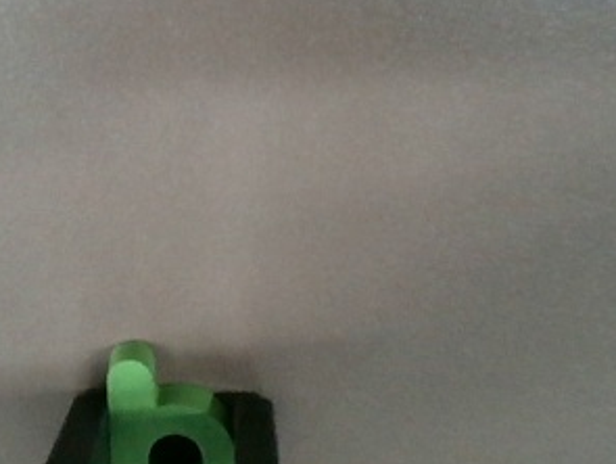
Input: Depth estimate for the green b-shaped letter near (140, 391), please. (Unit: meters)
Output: 0.149 m.
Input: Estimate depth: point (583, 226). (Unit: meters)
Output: 0.157 m.
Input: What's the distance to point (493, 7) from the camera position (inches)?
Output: 5.6 in.
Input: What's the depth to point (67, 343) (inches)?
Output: 6.0 in.
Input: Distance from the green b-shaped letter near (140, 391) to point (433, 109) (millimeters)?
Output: 74 mm.
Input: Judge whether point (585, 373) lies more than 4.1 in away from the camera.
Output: Yes.
